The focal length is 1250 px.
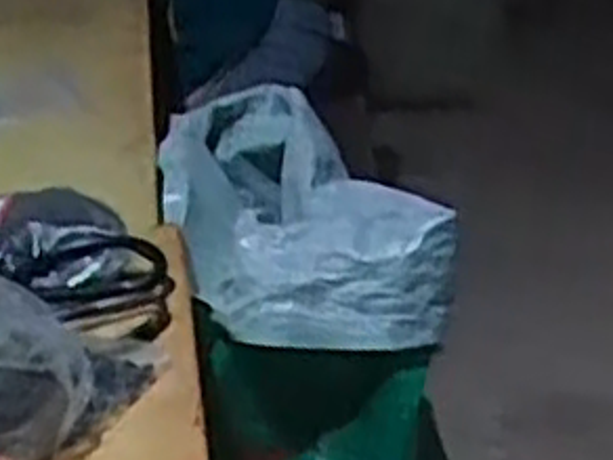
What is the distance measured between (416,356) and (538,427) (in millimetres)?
1111

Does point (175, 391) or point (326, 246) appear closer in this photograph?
point (175, 391)

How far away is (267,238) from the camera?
76.7 centimetres

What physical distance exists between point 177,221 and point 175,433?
27.5cm

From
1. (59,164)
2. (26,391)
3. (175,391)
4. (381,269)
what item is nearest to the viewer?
(26,391)

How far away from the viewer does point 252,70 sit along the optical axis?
2.08 m

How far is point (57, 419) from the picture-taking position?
0.58m

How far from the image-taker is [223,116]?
111.9 cm

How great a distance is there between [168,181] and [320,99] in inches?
53.51

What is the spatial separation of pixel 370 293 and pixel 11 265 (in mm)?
211

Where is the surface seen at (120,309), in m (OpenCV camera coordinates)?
(-0.103, 0.045, 0.716)

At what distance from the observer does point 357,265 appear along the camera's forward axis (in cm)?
71.7

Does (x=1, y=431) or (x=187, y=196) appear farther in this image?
(x=187, y=196)

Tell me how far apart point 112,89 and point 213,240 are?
0.37 m

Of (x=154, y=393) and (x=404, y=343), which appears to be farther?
(x=404, y=343)

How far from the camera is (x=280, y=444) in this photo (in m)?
0.79

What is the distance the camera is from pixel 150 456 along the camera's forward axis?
0.59 meters

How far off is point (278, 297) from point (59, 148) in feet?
1.39

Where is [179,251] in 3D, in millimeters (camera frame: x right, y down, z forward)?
(-80, 13, 806)

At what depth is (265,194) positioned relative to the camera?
3.496 feet

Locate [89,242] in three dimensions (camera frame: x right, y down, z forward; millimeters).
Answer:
(-126, 7, 745)

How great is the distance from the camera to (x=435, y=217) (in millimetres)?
719

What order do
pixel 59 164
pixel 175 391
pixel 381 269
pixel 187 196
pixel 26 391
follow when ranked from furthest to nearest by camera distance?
pixel 59 164 > pixel 187 196 > pixel 381 269 > pixel 175 391 > pixel 26 391
